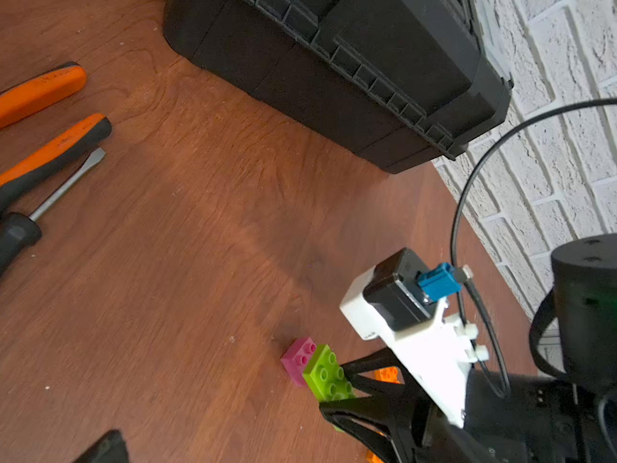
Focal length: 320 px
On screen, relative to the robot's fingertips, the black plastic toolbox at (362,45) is higher.
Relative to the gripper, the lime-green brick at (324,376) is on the right.
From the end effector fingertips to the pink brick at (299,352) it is 216 millimeters.
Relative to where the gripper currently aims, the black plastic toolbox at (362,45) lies 74 millimeters to the right and 117 millimeters up.
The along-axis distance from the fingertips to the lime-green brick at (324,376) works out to 147 millimeters.
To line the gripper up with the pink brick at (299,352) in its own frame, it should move 14 millimeters to the right and 129 millimeters down.
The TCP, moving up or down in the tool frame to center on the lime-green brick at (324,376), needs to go 131 millimeters down.
